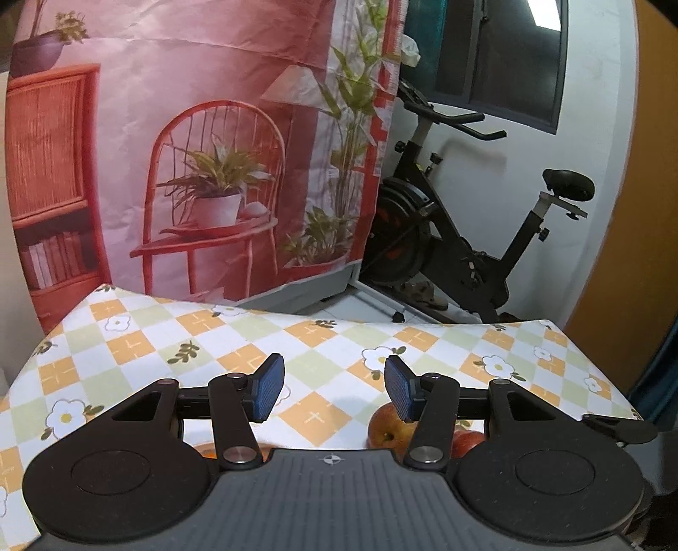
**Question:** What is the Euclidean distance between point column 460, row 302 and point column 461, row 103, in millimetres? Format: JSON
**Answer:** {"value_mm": 1011}

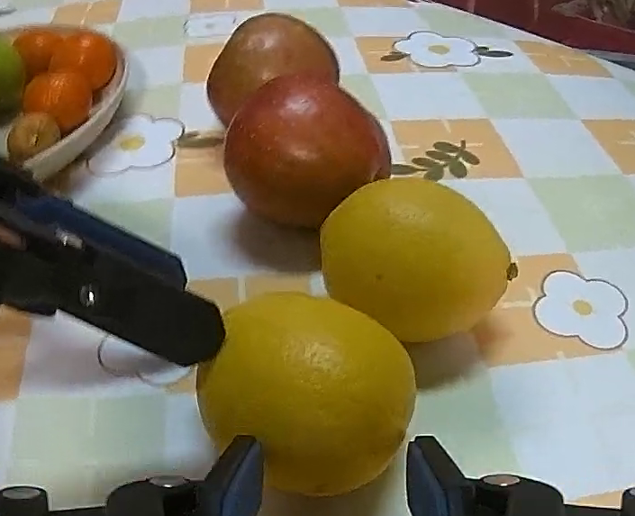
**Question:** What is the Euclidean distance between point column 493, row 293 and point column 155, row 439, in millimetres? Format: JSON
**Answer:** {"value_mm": 120}

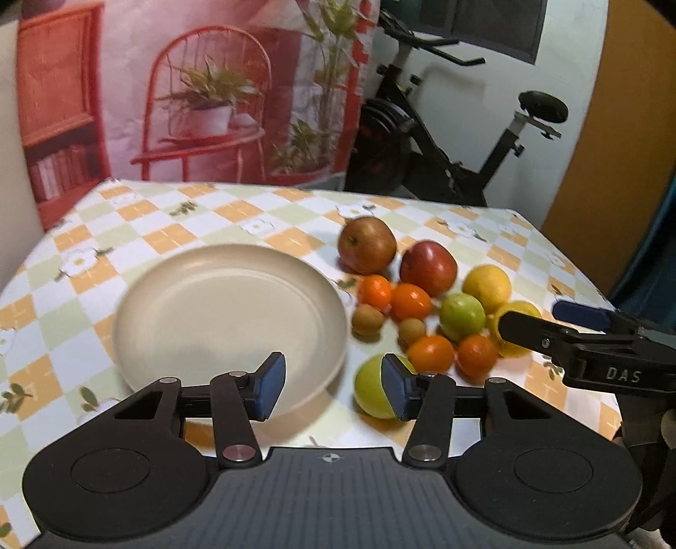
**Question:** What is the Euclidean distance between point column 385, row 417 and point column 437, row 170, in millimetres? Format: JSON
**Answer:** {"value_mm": 1238}

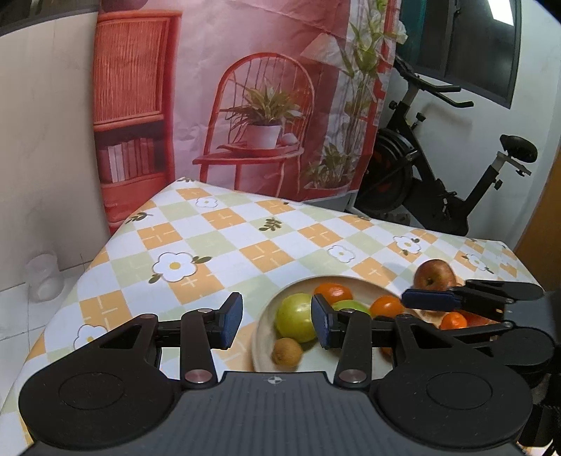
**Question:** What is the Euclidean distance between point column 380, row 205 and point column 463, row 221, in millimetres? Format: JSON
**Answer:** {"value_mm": 499}

